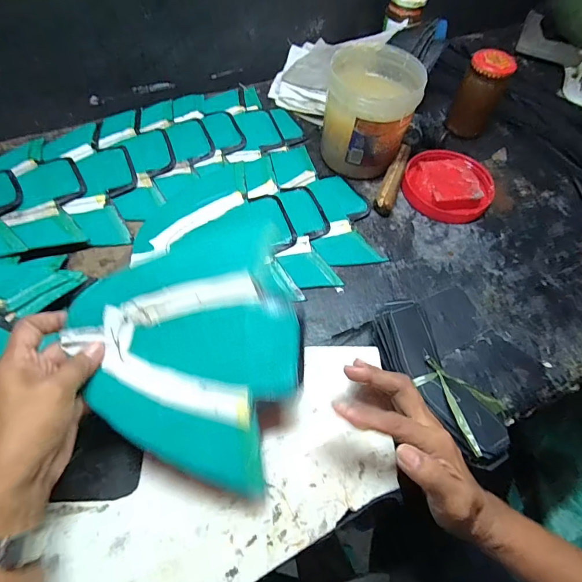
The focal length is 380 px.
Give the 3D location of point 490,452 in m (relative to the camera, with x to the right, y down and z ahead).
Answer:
(0.173, 0.140, 0.333)

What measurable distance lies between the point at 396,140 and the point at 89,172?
405 millimetres

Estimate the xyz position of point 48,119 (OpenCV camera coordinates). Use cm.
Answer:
(-37.9, -26.8, 60.0)

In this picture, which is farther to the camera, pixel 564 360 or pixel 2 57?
pixel 2 57

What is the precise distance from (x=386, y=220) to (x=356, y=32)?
0.43 m

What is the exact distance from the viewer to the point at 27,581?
0.24m

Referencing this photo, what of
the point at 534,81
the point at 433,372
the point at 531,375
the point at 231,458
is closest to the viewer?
the point at 231,458

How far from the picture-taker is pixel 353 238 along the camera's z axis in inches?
19.21

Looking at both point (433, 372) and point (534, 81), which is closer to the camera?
point (433, 372)

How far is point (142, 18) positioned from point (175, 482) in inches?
24.08

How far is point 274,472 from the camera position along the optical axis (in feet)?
1.08

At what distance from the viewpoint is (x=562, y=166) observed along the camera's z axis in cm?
58.4

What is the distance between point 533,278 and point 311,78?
17.47 inches

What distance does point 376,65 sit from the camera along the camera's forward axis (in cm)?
52.0

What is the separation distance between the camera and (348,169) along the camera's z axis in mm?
540

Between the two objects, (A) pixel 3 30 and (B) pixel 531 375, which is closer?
(B) pixel 531 375

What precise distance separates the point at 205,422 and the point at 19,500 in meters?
0.12

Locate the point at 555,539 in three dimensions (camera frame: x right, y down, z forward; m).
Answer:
(0.205, 0.193, 0.298)

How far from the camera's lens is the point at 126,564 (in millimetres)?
290

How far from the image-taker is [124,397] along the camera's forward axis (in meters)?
0.31

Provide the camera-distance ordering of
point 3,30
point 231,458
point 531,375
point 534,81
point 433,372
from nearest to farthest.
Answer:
point 231,458 → point 433,372 → point 531,375 → point 3,30 → point 534,81

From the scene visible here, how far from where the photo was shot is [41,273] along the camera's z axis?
1.280ft

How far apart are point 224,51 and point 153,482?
63.2 cm
